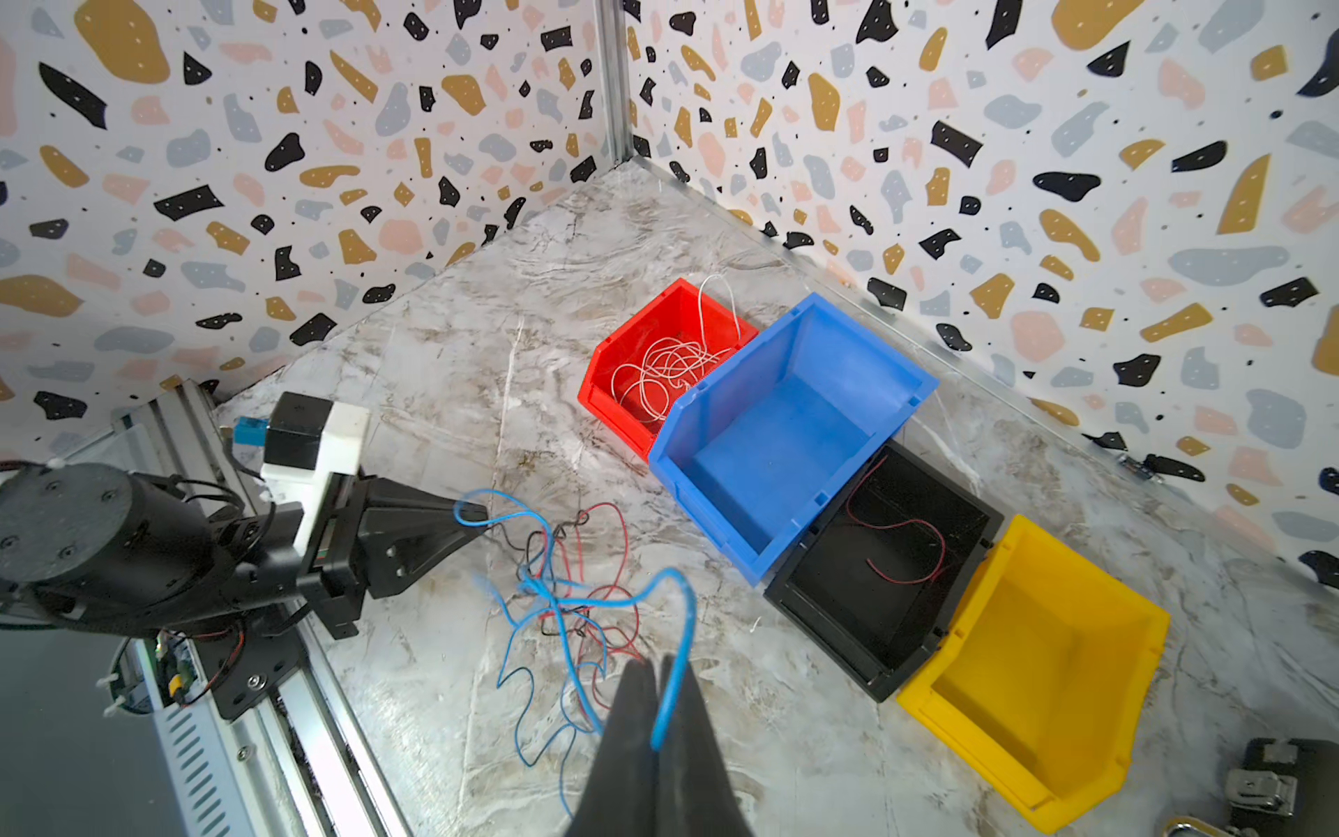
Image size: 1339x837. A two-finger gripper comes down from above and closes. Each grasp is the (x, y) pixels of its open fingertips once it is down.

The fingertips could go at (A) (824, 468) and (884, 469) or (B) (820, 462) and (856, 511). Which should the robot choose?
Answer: B

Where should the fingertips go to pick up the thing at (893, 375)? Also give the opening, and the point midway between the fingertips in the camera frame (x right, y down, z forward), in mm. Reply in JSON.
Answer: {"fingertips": [[833, 446], [876, 494]], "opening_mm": 55, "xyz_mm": [179, 46, 431]}

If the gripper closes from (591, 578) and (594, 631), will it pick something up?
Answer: Yes

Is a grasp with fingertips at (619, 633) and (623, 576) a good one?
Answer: Yes

